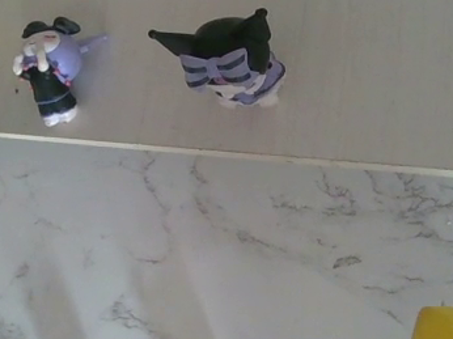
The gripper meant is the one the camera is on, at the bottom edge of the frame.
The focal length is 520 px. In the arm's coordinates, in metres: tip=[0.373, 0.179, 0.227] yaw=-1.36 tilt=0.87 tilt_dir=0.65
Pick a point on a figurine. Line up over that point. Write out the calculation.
Figurine: pixel (228, 59)
Going straight down, the gripper lands at: (341, 317)
Gap right in the picture ~ -0.015 m
Gap up in the picture ~ 0.100 m
Picture right, in the arm's axes = (cos(yaw), sin(yaw)) = (cos(-1.36), sin(-1.36)) = (0.209, -0.978)
Picture up, in the arm's axes = (-sin(yaw), cos(yaw)) = (0.978, 0.209)
Move = gap right * picture right + gap up * picture up = -0.015 * (0.209, -0.978) + 0.100 * (0.978, 0.209) = (0.095, 0.036) m
New position = tip + move = (0.373, 0.179) + (0.095, 0.036) = (0.468, 0.215) m
Distance to move = sqrt(0.095**2 + 0.036**2) = 0.102 m
Already lined up (within 0.02 m)? 0.102 >= 0.02, so no
